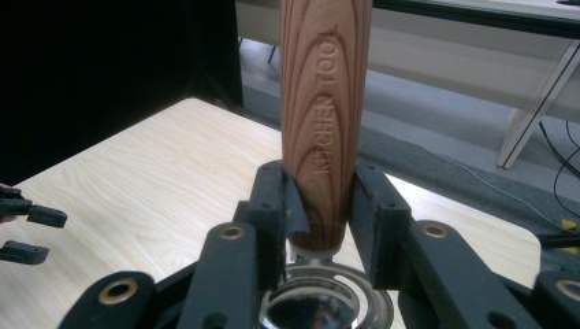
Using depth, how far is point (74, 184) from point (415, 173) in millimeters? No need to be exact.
~1515 millimeters.
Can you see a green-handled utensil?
Nope.
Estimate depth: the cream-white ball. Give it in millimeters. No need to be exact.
No cream-white ball in this image.
